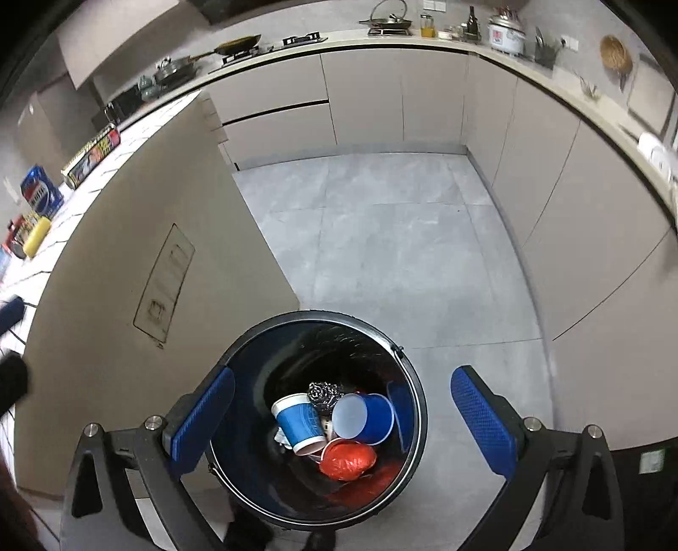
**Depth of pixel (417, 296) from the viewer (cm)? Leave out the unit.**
102.3

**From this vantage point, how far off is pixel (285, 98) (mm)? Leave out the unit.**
1194

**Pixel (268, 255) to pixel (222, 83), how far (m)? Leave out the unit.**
1.239

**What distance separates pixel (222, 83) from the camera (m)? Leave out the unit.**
1.045

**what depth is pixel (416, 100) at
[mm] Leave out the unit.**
1165

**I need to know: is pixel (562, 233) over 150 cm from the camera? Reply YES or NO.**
NO

